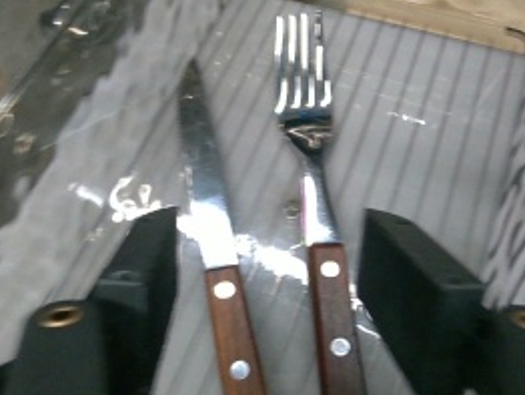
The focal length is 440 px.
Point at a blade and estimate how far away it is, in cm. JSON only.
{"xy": [203, 177], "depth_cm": 18.3}
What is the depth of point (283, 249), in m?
0.173
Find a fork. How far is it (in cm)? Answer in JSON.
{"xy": [305, 85], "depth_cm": 20.4}
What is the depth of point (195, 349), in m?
0.160
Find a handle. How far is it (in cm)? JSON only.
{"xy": [243, 381], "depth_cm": 14.2}
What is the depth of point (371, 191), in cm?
18.0
